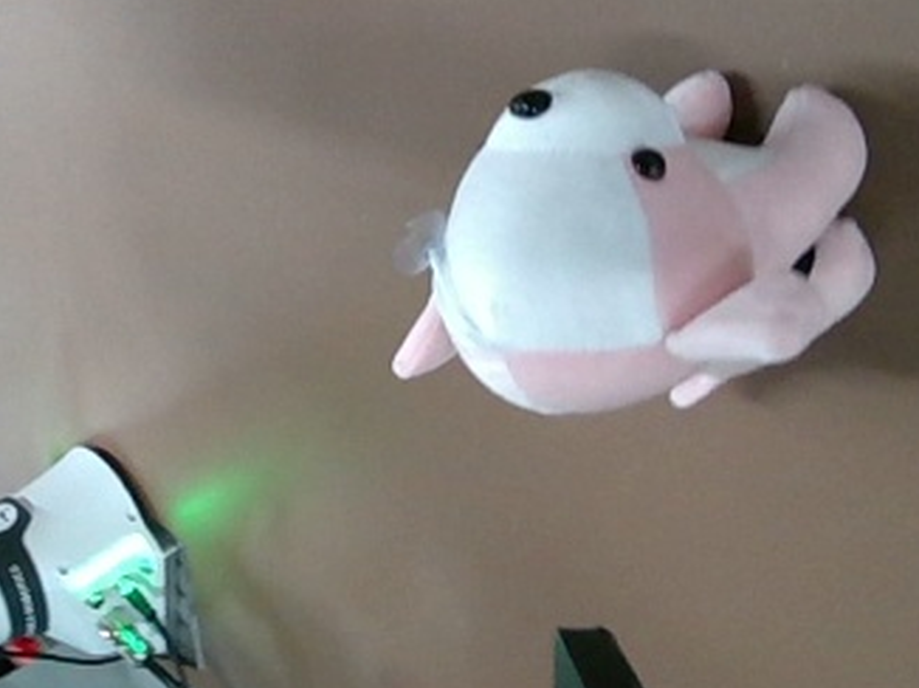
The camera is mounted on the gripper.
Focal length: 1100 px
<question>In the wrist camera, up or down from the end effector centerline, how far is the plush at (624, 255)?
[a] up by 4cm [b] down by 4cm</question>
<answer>[a]</answer>
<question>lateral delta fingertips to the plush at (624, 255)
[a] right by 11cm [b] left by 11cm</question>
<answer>[a]</answer>
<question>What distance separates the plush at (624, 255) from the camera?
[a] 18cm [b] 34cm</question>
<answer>[b]</answer>
